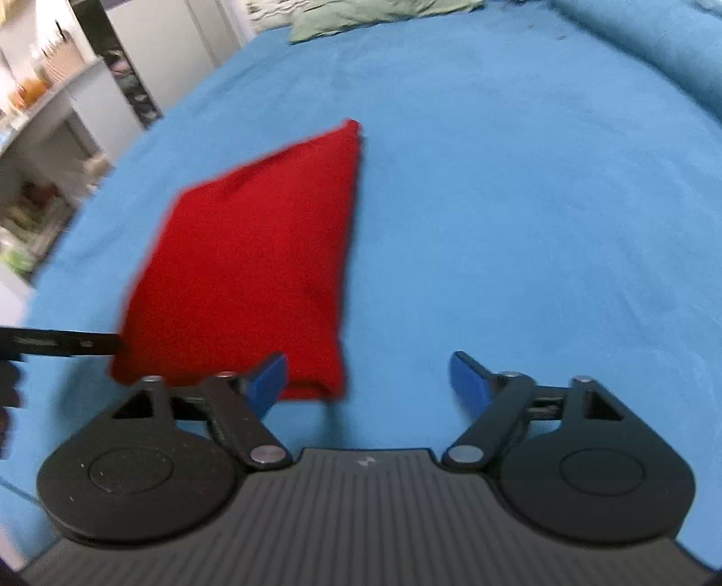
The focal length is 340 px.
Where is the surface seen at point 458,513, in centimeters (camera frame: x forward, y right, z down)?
(4.3, 1.5, 3.6)

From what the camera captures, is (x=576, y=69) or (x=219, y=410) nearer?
(x=219, y=410)

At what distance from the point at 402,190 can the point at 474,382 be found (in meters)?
0.23

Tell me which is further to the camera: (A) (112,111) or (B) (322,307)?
(A) (112,111)

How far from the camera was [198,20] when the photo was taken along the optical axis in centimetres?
93.0

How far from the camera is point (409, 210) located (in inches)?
11.01

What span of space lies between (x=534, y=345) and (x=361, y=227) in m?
0.17

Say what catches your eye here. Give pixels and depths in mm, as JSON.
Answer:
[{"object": "green garment", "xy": [374, 17], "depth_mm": 831}]

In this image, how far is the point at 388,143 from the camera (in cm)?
35.7

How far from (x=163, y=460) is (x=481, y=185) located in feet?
0.97

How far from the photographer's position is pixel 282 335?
0.21m

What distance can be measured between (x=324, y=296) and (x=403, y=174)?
0.514ft

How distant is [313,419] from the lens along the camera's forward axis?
7.43 inches

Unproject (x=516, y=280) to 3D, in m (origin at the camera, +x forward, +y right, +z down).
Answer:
(0.214, 0.101, -0.004)

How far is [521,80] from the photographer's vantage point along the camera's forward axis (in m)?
0.41

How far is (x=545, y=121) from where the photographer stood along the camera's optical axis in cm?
32.8

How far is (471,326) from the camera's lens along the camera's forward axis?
202mm

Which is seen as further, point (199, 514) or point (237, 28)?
point (237, 28)
